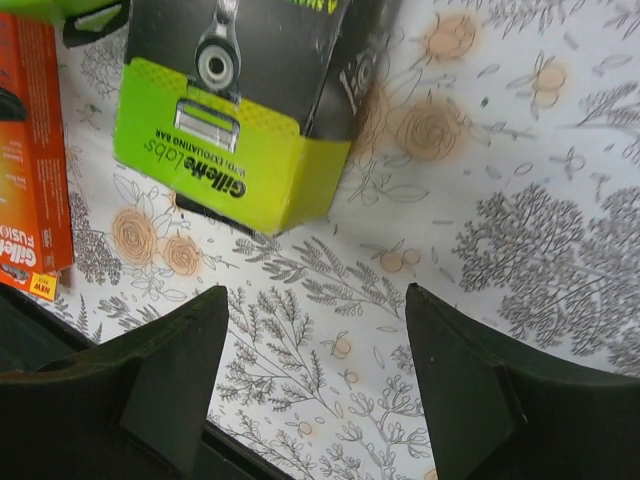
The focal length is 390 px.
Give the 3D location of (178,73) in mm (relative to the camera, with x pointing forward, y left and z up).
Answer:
(166, 60, 73)

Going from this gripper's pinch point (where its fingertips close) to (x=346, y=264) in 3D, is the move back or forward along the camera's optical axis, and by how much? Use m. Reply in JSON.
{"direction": "forward", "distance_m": 0.066}

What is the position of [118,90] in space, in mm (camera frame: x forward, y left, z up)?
(245, 127, 97)

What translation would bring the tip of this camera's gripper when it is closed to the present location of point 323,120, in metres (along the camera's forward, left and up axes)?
(0.003, -0.003, 0.067)

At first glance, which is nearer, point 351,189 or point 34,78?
point 351,189

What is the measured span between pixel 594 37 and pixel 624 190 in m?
0.062

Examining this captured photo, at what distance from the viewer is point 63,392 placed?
0.055m

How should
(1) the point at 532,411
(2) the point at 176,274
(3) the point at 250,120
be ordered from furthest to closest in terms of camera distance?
(2) the point at 176,274 → (3) the point at 250,120 → (1) the point at 532,411

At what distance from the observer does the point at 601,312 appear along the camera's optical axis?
17.4cm

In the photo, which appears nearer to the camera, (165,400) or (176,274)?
(165,400)

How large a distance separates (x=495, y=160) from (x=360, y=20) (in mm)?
84

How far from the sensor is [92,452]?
0.064m

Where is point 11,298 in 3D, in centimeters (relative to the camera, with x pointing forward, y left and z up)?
(35.5, 28.2, -4.9)

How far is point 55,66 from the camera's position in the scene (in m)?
0.258

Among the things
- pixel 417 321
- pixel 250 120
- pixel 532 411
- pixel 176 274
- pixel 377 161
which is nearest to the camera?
pixel 532 411

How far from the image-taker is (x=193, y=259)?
0.838 ft

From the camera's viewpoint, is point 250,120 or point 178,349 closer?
point 178,349

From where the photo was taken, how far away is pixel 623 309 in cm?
17.0

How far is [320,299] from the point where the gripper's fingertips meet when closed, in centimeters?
7.8

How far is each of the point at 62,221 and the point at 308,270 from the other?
194 mm

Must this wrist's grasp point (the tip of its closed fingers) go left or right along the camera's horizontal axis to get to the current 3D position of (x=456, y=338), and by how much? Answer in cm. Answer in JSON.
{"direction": "right", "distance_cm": 3.4}

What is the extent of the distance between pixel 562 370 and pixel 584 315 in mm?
130

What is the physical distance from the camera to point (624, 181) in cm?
15.9

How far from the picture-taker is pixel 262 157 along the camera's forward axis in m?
0.160

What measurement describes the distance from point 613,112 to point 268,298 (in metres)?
0.191

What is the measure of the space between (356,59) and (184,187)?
9.3cm

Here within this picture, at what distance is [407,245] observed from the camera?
0.199 metres
